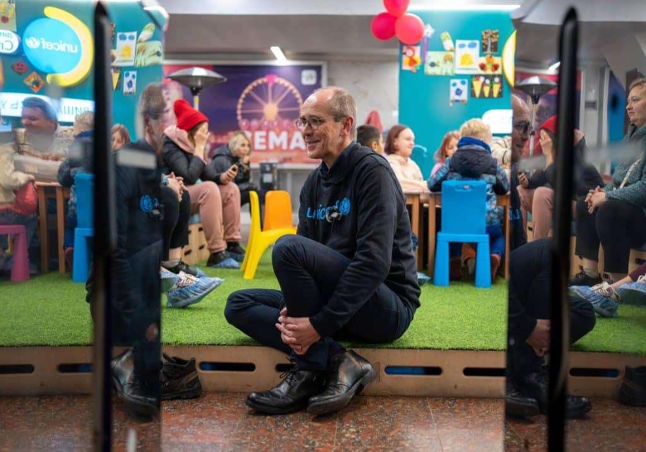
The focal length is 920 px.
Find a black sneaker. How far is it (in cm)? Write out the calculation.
Position in the image: (180, 379)
Opposite edges: (164, 353), (187, 398)
Size in the image = √((187 − 164)² + (398 − 353)²) = 51 px
Physical size ≈ 16.7 cm
Distance from the camera = focal length × physical size / size in the image = 920 × 16.7 / 51 = 301.3 cm
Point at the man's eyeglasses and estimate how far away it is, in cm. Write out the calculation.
Position in the image: (313, 122)
Opposite edges: (295, 125), (343, 116)
Size in the image = √((343 − 295)² + (125 − 116)²) = 49 px
Physical size ≈ 16.3 cm
Distance from the camera = focal length × physical size / size in the image = 920 × 16.3 / 49 = 306.0 cm
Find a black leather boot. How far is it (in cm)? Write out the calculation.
Position in the image: (288, 393)
Opposite edges: (251, 407), (323, 376)
Size in the image = √((323 − 251)² + (407 − 376)²) = 78 px
Physical size ≈ 25.5 cm
Distance from the camera = focal length × physical size / size in the image = 920 × 25.5 / 78 = 300.8 cm
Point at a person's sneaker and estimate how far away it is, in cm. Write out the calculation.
Position in the image: (190, 290)
Opposite edges: (166, 300), (221, 279)
Size in the image = √((221 − 166)² + (300 − 279)²) = 59 px
Physical size ≈ 24.3 cm
Distance from the camera = focal length × physical size / size in the image = 920 × 24.3 / 59 = 378.9 cm
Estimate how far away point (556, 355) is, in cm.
209.2
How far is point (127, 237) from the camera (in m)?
2.23
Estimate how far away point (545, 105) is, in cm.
217.9
